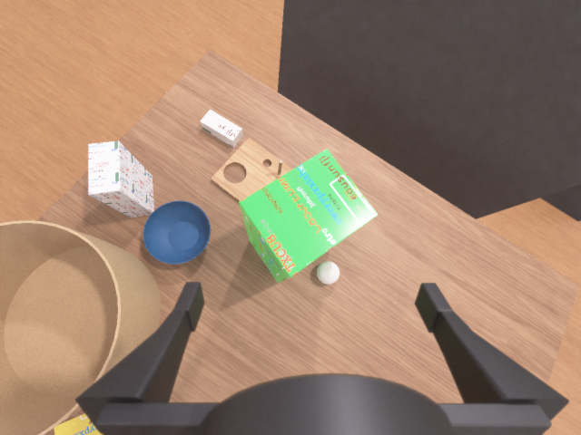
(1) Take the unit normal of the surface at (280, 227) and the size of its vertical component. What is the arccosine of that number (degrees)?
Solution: 0 deg
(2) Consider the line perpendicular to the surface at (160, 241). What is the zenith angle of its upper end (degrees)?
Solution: 42 deg
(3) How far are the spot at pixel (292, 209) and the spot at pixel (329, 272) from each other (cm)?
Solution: 21 cm
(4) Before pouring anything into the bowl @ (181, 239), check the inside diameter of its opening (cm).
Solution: 11 cm
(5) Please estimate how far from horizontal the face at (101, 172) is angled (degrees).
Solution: 0 deg
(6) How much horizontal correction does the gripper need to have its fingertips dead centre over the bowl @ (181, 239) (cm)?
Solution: 19 cm
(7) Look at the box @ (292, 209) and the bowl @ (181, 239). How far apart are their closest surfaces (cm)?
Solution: 6 cm
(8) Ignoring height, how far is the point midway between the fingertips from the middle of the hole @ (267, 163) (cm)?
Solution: 24 cm
